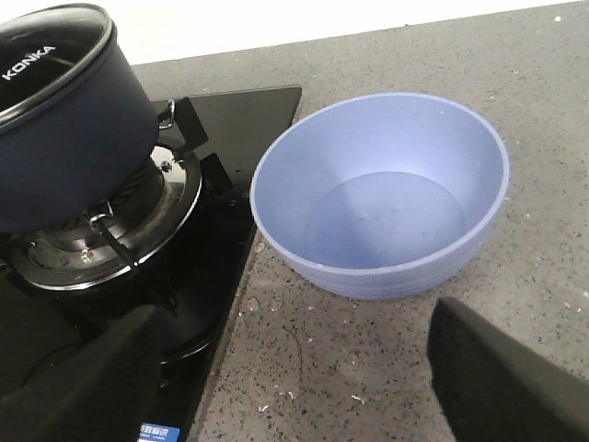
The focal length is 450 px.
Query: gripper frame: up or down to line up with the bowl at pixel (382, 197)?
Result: down
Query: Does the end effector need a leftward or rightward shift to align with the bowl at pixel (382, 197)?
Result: right
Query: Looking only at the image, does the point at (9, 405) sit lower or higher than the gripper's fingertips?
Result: lower
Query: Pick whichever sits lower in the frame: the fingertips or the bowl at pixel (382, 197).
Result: the fingertips
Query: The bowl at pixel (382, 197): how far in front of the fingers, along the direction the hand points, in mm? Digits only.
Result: 208
